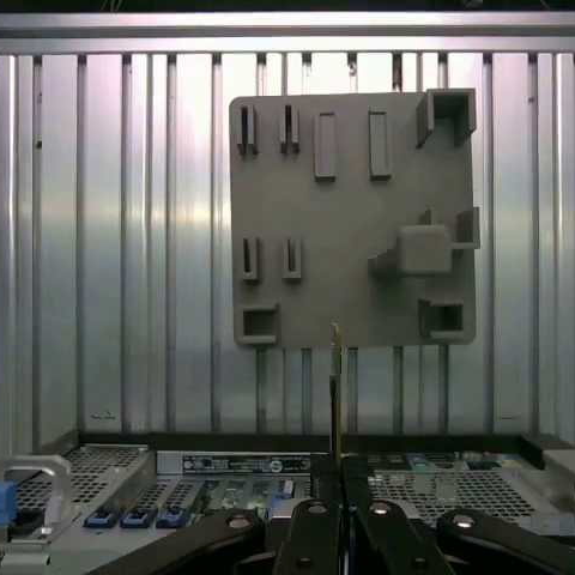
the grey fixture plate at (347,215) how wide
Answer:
20.1 cm
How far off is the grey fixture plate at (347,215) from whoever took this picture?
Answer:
40.7 cm
